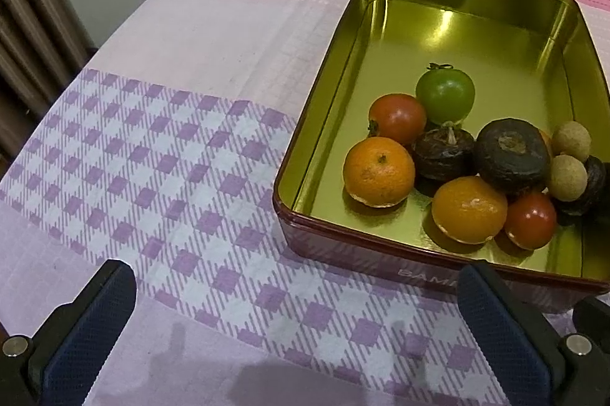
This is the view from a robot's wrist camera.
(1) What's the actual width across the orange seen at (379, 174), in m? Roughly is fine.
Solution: 0.04 m
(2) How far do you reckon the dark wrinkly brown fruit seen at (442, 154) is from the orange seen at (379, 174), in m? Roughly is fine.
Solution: 0.04 m
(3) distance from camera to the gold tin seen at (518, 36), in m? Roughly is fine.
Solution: 0.28 m
